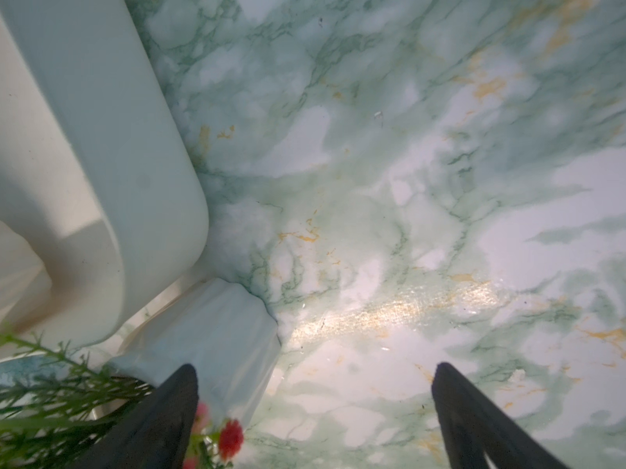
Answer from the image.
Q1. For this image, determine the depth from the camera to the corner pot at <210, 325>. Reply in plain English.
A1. The picture puts the corner pot at <210, 325> at a depth of 0.153 metres.

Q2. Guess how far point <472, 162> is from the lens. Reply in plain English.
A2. In camera coordinates, point <472, 162> has a depth of 0.139 metres.

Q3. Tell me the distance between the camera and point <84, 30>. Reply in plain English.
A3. Measured from the camera, point <84, 30> is 0.110 metres away.

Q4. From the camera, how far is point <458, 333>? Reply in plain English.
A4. From the lens, point <458, 333> is about 0.167 metres away.

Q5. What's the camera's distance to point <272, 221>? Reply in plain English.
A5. The distance between the lens and point <272, 221> is 0.173 metres.

